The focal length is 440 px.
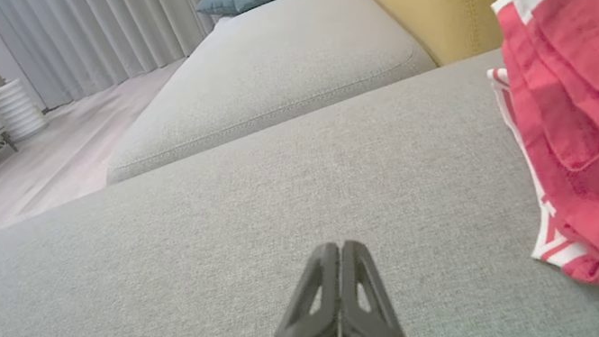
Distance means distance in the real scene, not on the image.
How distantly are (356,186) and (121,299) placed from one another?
16.5cm

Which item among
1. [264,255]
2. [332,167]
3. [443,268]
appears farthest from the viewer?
[332,167]

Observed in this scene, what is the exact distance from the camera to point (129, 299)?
277 mm

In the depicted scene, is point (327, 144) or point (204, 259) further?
point (327, 144)

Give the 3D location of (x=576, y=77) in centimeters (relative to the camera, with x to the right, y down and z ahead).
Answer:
(10.7, -3.6, 16.8)

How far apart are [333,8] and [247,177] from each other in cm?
78.8

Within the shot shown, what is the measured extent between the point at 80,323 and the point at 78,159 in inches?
85.94

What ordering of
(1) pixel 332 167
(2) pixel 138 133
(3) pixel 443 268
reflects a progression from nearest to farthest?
(3) pixel 443 268 < (1) pixel 332 167 < (2) pixel 138 133

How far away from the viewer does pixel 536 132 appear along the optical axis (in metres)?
0.180

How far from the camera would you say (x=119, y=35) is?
3.853 m

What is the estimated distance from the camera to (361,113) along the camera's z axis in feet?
1.309

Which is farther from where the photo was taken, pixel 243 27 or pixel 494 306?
pixel 243 27

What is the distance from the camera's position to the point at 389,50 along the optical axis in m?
0.693

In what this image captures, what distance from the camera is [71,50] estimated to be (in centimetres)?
389.4

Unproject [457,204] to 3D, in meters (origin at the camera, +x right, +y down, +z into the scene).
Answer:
(0.086, 0.020, 0.235)

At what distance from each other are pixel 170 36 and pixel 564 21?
3.989 metres

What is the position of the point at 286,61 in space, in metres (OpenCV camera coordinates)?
(-0.019, -0.171, 0.749)

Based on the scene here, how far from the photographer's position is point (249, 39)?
101.9 cm

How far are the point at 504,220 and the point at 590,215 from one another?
0.186 feet

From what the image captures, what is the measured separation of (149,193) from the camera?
0.428m

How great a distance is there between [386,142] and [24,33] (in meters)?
4.302

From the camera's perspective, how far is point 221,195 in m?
0.353

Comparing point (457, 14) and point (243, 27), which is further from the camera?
point (243, 27)
